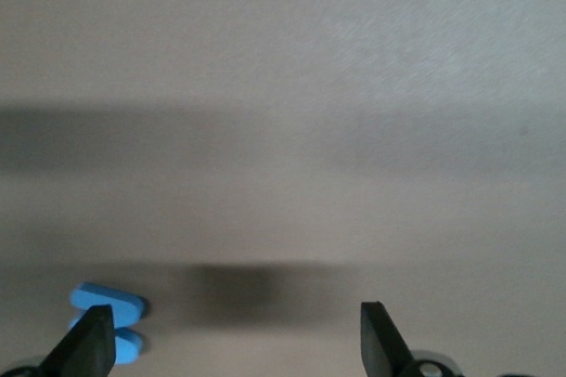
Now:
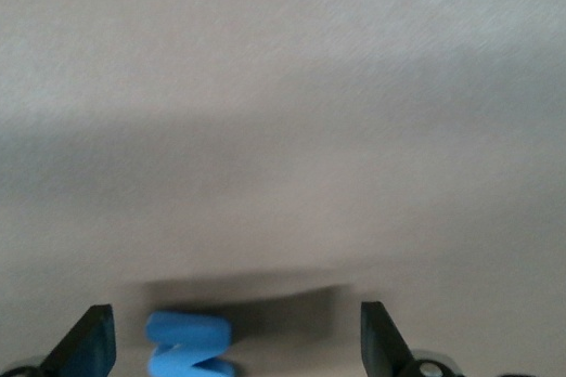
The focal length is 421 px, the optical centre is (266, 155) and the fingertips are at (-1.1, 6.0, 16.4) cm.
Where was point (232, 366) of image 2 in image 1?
[140, 337]
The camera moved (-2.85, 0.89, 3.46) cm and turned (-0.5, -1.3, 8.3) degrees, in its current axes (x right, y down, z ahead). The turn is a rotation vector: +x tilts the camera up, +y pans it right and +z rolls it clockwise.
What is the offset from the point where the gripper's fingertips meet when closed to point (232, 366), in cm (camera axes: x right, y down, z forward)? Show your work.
In image 1: (140, 337)
Lens distortion: small
Without the rotation = (140, 337) rotated by (0.5, 1.3, -8.3) degrees = (178, 347)
Parallax in x = 178 - 232 = -54 px
Pixels from centre = 178 - 266 = -88 px
Depth = (focal length * move right - pixels from centre * move ahead) / parallax = (421 * (-2.85) - (-88) * 3.46) / (-54) = (-1199.85 - (-304.48)) / (-54) = -895.37 / (-54) = 16.6 cm
Right of the camera = (x - centre x) * depth / focal length = (232 - 266) * 16.6 / 421 = -1.3 cm
Down from the camera = (y - centre y) * depth / focal length = (366 - 155) * 16.6 / 421 = 8.3 cm
Offset = (right, down, depth) - fingertips = (-1.3, 8.3, 16.6) - (-1.1, 6.0, 16.4) = (-0.2, 2.3, 0.2) cm
Between the fingers? no
